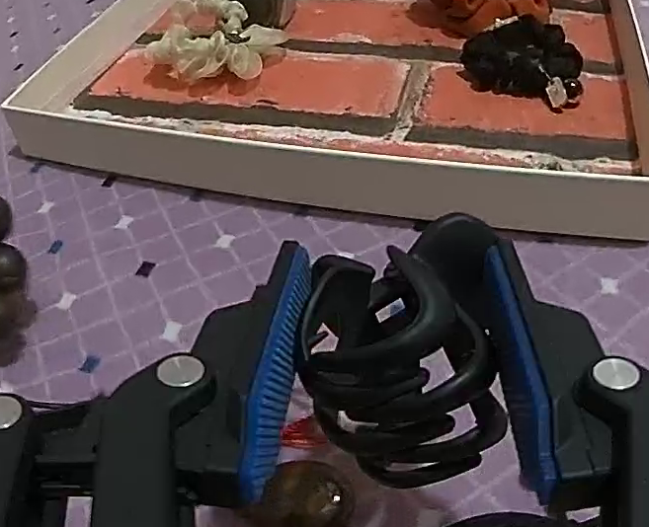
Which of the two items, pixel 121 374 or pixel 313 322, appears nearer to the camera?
pixel 313 322

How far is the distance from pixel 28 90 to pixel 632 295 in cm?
32.2

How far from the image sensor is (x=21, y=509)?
6.7 centimetres

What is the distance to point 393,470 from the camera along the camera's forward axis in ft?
0.40

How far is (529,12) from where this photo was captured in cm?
32.7

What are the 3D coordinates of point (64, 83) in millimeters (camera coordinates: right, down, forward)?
(-162, -101, 340)

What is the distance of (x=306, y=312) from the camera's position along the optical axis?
0.373 feet

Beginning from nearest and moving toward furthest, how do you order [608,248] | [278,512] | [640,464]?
1. [640,464]
2. [278,512]
3. [608,248]

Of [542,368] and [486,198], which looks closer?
[542,368]

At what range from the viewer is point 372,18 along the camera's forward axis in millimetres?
381

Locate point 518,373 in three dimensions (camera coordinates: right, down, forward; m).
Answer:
(0.029, 0.018, 0.089)

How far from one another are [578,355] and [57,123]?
27.8 centimetres

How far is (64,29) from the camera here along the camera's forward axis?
437 millimetres

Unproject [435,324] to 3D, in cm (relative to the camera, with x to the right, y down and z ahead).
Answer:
(1.9, 1.1, 10.4)

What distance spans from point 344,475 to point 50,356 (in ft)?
0.41

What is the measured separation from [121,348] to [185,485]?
6.41 inches

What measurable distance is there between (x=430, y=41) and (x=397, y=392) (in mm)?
298

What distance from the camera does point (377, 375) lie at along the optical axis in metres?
0.11

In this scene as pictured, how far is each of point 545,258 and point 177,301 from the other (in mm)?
147

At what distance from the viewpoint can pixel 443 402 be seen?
10.3cm

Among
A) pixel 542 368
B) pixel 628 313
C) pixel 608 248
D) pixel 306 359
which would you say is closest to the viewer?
pixel 542 368

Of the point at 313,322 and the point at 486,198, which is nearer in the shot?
the point at 313,322

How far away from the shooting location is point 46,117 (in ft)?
0.94
